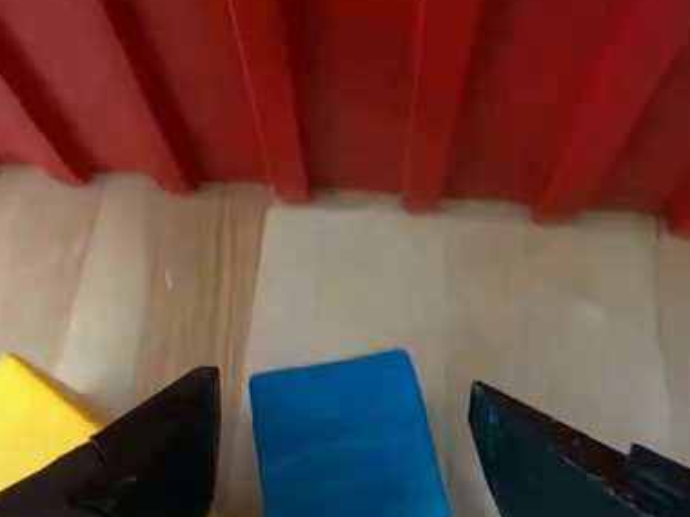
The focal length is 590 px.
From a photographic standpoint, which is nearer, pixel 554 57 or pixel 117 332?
pixel 554 57

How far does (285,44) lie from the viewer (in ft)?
0.347

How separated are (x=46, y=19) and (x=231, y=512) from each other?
0.106 m

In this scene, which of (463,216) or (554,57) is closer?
(554,57)

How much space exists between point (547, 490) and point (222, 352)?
0.081 metres

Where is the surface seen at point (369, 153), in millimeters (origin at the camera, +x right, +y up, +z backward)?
(5, 24, -138)

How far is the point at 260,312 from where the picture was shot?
14.2 centimetres

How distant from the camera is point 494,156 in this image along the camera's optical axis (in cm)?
13.4

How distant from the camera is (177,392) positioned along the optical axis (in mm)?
89

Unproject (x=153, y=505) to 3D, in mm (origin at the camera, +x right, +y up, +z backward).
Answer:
(-24, -30, -69)

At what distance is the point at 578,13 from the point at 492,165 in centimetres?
4.4

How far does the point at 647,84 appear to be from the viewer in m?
0.106

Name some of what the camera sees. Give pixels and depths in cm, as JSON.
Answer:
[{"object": "blue block", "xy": [347, 450], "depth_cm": 10.2}]

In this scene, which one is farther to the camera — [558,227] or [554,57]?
[558,227]

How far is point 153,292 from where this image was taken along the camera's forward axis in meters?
0.145

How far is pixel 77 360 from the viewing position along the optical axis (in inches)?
5.39

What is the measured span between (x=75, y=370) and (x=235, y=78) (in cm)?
7.8

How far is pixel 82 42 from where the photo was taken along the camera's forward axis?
0.372 ft
